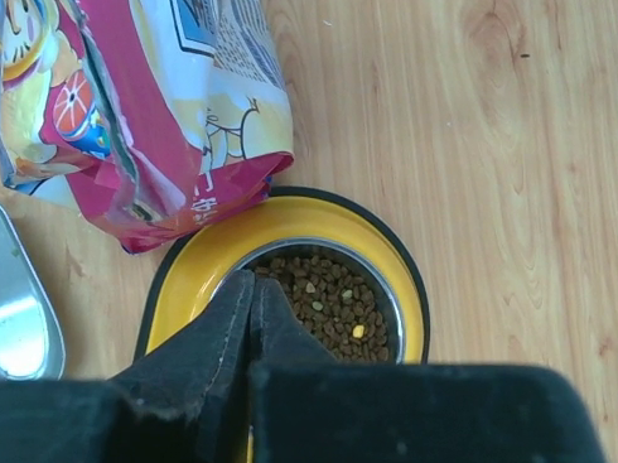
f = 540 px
**Test item: indicate whether the kibble @ (333, 302) is located left or right of the gripper.
(1) right (2) left**
1

**Is the kibble @ (333, 302) still farther away than 8 in along the line the tool tip is pointing?
(1) No (2) Yes**
1

**What depth does the camera see the bag @ (126, 73) at?
(1) 3.7 in (2) 6.9 in (3) 2.0 in (4) 12.8 in**
2

**Give the horizontal offset in the image from the fingertips to the bag @ (126, 73).
(1) left: 1.7 in (2) right: 1.7 in**
1

